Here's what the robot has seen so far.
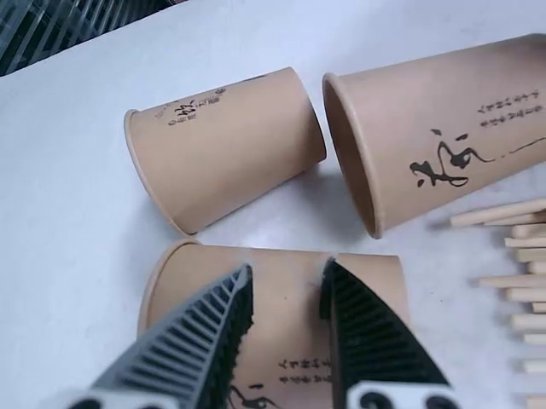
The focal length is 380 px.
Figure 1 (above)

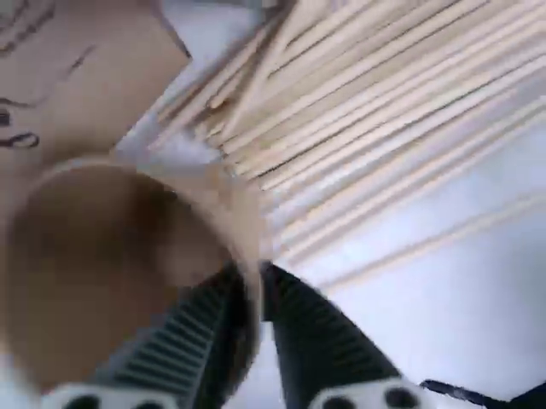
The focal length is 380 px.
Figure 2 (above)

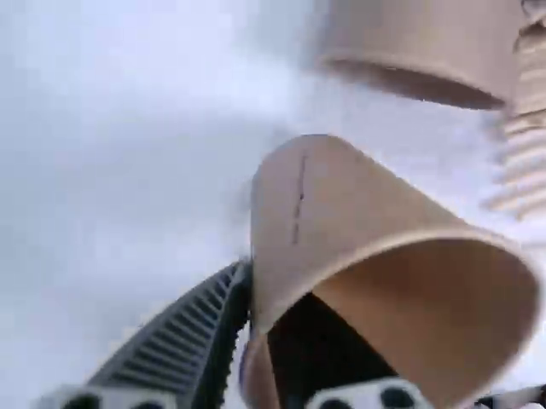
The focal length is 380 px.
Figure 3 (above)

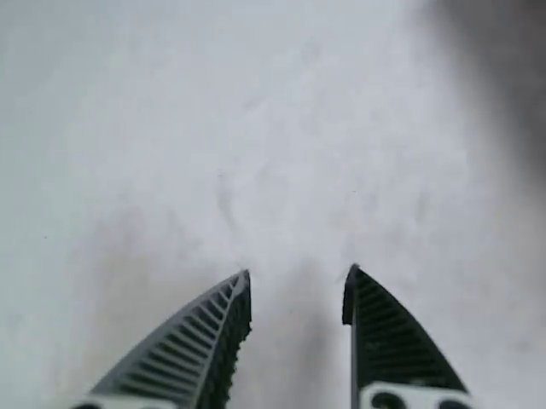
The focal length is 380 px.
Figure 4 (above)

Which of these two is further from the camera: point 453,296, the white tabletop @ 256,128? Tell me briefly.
The more distant is the white tabletop @ 256,128.

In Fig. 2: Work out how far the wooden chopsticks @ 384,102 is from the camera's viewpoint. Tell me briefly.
Roughly 6.9 inches.

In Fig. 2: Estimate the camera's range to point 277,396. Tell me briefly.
Looks like 10.0 inches.

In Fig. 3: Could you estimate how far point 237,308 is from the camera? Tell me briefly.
I'd estimate 4.6 inches.

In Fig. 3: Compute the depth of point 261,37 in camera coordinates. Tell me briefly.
The depth is 7.6 inches.

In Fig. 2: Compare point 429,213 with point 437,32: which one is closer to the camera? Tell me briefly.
Point 437,32, by the look of it.

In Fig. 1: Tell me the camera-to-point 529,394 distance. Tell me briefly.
The depth is 5.6 inches.

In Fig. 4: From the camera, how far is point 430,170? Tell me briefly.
Looks like 6.5 inches.

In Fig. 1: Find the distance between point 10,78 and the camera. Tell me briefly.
About 15.9 inches from the camera.

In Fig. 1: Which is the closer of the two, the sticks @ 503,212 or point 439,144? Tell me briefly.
It's point 439,144.

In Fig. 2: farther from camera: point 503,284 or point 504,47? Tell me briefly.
Looks like point 503,284.

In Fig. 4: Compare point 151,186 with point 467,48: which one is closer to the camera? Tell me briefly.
Point 467,48 is closest.

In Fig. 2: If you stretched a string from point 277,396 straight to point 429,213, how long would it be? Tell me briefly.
Best guess: 6.1 inches.

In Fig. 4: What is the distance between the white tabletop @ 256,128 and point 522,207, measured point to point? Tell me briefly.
approx 4.9 inches

